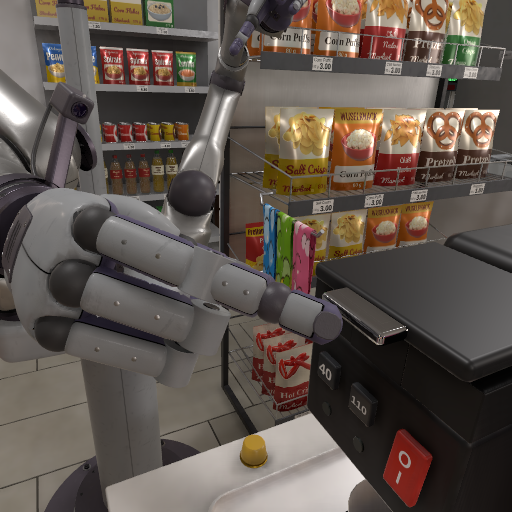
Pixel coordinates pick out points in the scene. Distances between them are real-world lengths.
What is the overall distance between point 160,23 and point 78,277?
273.2 centimetres

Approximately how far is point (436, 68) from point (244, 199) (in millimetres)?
776

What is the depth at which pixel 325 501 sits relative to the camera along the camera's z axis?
0.466 metres

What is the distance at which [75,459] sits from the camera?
4.714 ft

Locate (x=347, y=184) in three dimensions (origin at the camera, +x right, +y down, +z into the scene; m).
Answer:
(0.274, -0.214, 1.232)

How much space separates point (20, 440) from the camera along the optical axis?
150.5 centimetres

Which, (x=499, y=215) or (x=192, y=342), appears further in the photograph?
(x=499, y=215)

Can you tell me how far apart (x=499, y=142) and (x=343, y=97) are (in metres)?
3.064

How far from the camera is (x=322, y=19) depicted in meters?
1.176

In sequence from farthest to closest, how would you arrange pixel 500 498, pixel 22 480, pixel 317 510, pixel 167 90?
pixel 167 90 → pixel 22 480 → pixel 317 510 → pixel 500 498

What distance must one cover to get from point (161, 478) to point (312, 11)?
1.274 m

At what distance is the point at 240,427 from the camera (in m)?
1.593

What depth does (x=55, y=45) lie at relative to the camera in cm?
228.9

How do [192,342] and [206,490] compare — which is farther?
[206,490]

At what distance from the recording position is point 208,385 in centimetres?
180.9

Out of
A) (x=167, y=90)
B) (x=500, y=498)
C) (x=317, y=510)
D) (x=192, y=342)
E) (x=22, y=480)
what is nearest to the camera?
(x=192, y=342)

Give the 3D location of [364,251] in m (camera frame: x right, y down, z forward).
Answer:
(0.444, -0.018, 1.686)

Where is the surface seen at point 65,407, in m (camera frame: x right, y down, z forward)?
(-0.769, 0.612, 1.664)

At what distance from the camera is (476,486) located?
21.5 cm

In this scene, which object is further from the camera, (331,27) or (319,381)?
(331,27)

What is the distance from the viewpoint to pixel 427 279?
0.844 ft

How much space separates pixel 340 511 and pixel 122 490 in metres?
0.249

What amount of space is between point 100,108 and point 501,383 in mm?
3033
